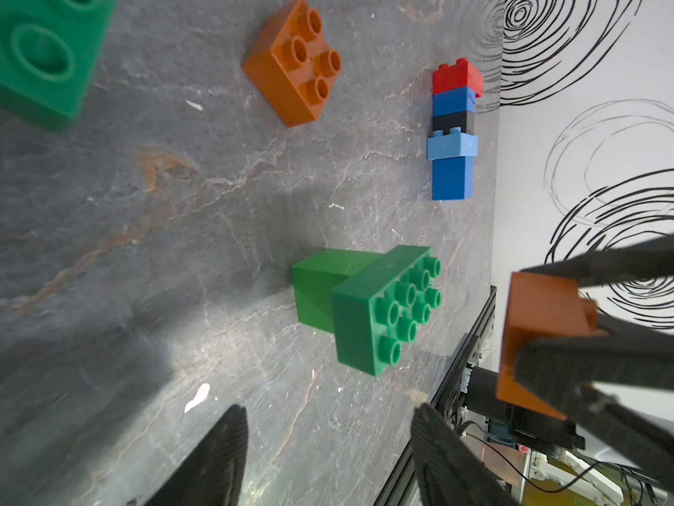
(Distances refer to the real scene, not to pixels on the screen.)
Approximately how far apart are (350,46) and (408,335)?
16.0 cm

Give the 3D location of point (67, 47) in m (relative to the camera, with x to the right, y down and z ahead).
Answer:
(-0.057, -0.040, 0.058)

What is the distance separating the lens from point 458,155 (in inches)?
10.58

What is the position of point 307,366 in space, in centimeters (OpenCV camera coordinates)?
(-1.7, 6.2, 16.3)

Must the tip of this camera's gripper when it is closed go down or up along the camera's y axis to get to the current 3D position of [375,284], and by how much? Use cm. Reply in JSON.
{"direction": "up", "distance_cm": 4.0}

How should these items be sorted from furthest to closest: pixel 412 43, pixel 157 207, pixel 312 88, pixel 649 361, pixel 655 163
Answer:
pixel 655 163 > pixel 412 43 > pixel 312 88 > pixel 157 207 > pixel 649 361

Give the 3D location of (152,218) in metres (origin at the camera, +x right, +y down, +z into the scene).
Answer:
(-0.062, -0.011, 0.093)

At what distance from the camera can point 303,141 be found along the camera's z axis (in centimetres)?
14.8

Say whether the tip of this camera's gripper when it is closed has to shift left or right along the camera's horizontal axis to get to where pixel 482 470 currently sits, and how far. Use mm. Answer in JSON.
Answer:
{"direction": "right", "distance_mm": 36}

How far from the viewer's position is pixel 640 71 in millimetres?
482

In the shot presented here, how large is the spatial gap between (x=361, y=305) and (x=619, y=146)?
0.66 m

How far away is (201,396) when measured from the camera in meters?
0.11

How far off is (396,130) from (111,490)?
0.25 metres

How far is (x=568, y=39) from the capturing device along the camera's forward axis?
52.2 cm

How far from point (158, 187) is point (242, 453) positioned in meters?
0.09

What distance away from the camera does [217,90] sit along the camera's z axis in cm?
10.8

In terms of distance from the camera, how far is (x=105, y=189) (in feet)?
0.27

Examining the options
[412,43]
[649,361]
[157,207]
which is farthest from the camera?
[412,43]

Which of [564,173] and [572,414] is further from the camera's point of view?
[564,173]

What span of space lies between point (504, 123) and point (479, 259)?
0.953 feet

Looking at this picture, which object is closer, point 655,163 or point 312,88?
point 312,88

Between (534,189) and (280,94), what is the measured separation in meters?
0.64

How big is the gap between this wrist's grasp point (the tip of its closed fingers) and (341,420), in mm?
116

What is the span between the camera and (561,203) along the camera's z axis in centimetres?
57.6

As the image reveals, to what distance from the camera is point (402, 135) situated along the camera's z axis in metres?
0.24

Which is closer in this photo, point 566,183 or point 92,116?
point 92,116

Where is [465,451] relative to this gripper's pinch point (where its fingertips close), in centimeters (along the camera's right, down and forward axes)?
(3.5, -0.5, -2.3)
